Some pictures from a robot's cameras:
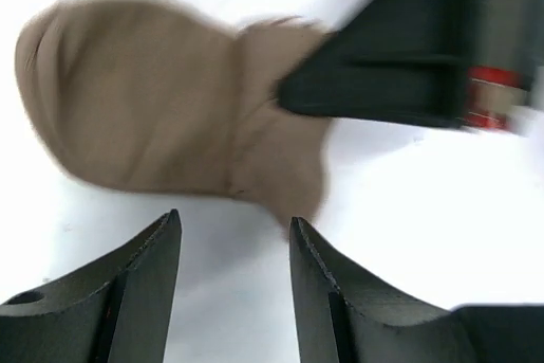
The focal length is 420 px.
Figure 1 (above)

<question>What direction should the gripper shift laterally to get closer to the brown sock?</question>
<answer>Left</answer>
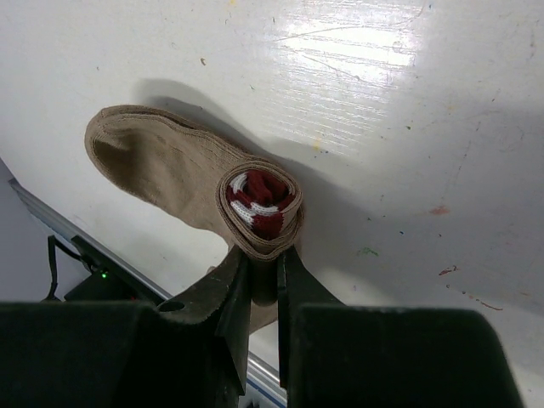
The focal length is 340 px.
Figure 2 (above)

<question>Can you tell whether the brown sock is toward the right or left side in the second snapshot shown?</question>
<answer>Left</answer>
